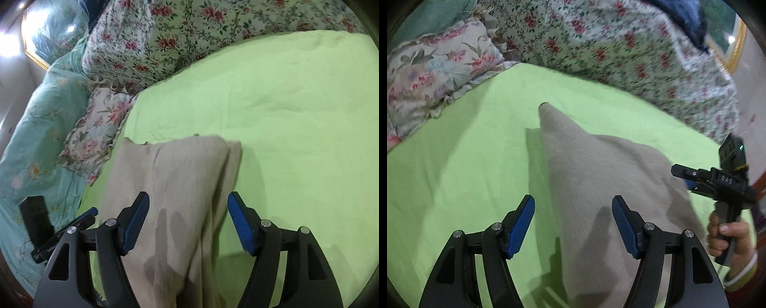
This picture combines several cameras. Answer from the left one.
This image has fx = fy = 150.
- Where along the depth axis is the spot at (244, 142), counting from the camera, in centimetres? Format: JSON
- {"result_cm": 17.7}
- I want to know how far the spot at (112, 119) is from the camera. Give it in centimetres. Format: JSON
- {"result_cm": 49.1}
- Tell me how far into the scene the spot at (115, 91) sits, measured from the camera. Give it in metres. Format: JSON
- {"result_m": 0.509}
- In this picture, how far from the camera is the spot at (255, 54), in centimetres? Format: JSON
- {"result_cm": 20.8}
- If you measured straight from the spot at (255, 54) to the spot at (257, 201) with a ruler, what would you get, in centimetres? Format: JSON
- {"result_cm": 25.7}
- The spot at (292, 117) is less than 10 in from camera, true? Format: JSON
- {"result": true}
